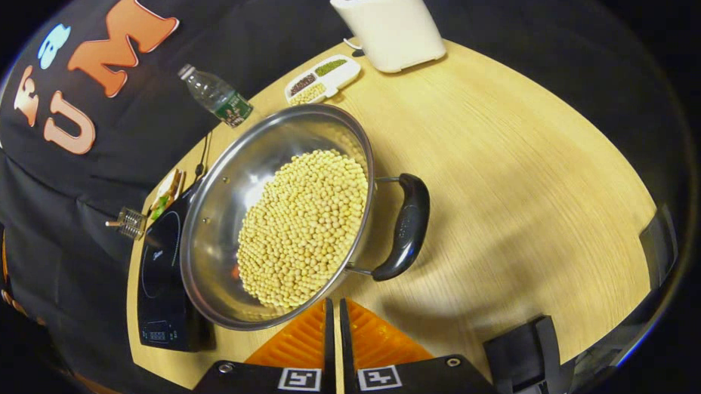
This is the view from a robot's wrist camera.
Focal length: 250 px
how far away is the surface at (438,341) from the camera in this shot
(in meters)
0.140

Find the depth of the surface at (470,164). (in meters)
0.201

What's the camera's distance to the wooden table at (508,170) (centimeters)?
17.9

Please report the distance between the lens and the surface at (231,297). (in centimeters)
21.0

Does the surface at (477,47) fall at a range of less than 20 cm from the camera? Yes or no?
No.

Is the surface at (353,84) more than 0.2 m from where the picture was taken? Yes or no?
Yes.

